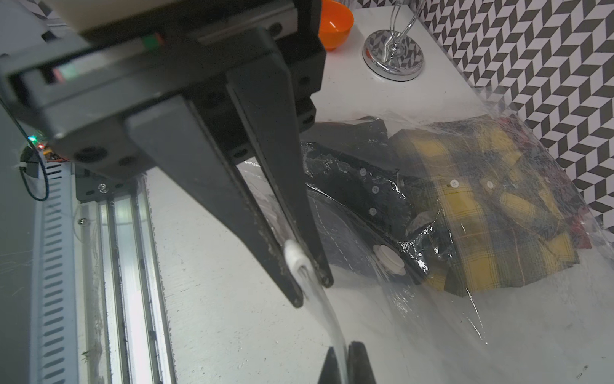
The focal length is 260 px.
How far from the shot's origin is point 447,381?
332mm

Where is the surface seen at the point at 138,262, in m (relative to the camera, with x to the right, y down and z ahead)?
(-0.226, 0.088, 0.346)

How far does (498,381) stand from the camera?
0.341 m

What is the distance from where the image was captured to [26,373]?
0.280m

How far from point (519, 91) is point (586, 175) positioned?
19.7 centimetres

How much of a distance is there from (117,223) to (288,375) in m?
0.303

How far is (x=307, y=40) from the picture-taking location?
0.106 m

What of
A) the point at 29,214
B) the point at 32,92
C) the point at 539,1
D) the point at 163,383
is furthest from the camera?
the point at 539,1

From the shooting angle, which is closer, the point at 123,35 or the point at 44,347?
the point at 123,35

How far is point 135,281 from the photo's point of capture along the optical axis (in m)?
0.335

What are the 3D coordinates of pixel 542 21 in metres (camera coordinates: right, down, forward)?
(0.439, -0.294, 0.473)

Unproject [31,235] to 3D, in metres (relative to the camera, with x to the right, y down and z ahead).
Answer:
(-0.360, 0.053, 0.344)

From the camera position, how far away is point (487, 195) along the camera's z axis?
387 mm

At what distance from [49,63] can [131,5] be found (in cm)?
2.7

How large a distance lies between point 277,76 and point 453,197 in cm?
35.4

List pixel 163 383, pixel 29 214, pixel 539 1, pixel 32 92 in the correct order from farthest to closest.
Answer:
pixel 539 1
pixel 29 214
pixel 163 383
pixel 32 92

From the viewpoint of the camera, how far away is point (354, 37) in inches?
25.76

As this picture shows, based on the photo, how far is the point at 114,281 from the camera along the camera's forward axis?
33.1 centimetres

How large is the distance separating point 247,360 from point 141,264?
0.184m

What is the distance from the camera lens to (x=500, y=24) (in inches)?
21.33

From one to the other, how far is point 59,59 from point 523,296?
563 millimetres

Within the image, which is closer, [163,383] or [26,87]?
[26,87]
